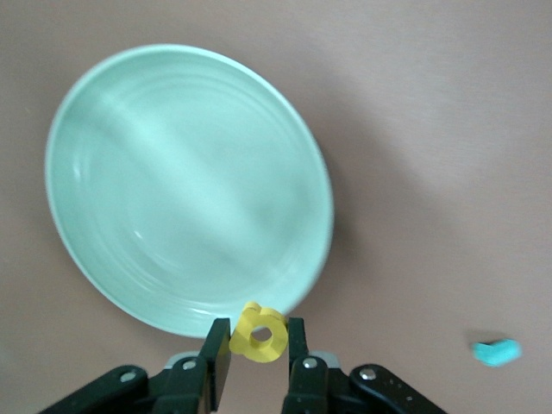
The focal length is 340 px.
Q: Work out how far point (509, 17) is from the camera's viewpoint. Round it. Reply in plain English.
A: About 18 cm.
Q: Tell me how far it is between the green plate at (185, 185) and point (460, 377). Round it. Reply in plain English.
A: Approximately 25 cm.
Q: Compute the norm of the vector from point (94, 232) to point (189, 218). Round it. Reply in plain English.
A: About 8 cm.
Q: closer one? point (385, 390) / the green plate at (185, 185)
Reply in plain English.
A: Closer: point (385, 390)
Q: How far back from point (332, 399) is point (94, 232) along the optical axis? Round it. Reply in plain English.
A: Roughly 14 cm.
Q: Could you figure out which of point (189, 218) and point (226, 357) is farther away? Reply in plain English.
A: That would be point (189, 218).
Q: Point (460, 377) is how far from the camera? Round it. Reply in plain English.
A: Around 25 cm.
